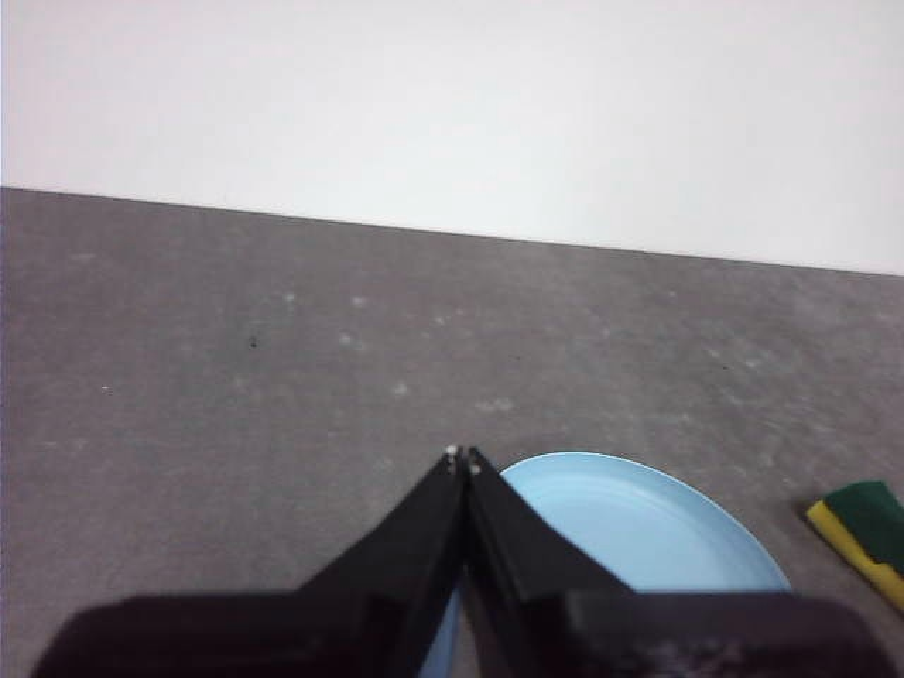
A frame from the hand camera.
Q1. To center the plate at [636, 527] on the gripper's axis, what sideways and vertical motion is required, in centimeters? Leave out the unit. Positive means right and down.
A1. [11.6, 19.7]

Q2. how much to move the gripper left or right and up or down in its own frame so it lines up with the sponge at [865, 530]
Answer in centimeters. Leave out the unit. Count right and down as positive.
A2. [27.3, 20.3]

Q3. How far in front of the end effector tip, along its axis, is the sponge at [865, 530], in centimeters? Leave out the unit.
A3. 25.0

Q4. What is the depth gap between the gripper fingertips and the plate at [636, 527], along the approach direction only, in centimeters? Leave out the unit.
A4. 24.5

